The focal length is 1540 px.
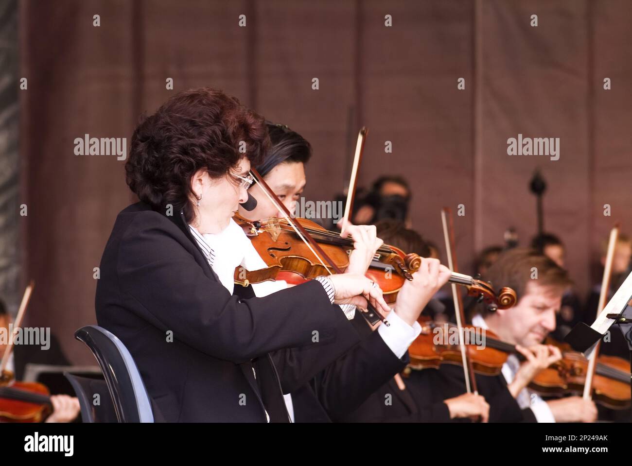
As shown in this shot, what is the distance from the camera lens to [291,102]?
8.64 meters

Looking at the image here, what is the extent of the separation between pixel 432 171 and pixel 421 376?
3793 millimetres

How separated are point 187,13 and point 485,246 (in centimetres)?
212

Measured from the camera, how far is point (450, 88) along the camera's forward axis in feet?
28.5

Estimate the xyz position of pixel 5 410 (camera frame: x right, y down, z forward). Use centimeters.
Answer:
(-115, 66, 573)

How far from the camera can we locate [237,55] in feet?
28.4

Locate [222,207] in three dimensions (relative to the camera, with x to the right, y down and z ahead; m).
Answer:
(-0.19, -0.05, 3.16)

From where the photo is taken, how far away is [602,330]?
9.37 feet

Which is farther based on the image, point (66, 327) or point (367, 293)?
point (66, 327)

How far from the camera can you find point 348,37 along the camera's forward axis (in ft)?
28.4

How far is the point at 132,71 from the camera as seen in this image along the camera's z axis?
28.1ft

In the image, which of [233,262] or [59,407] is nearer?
[233,262]

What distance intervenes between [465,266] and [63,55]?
2.52 m

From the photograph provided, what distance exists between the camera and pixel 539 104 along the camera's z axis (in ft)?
29.0

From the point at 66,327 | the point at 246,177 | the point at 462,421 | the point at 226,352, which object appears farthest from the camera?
the point at 66,327

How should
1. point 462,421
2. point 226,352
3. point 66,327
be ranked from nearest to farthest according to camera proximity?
point 226,352 < point 462,421 < point 66,327

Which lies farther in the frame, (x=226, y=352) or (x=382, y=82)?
(x=382, y=82)

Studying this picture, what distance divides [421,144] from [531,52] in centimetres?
84

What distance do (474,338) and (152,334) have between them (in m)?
2.36

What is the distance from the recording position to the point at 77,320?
8477 millimetres

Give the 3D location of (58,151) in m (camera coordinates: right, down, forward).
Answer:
(-1.42, -0.45, 8.49)

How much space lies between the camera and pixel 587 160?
29.0 feet

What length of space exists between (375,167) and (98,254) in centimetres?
161
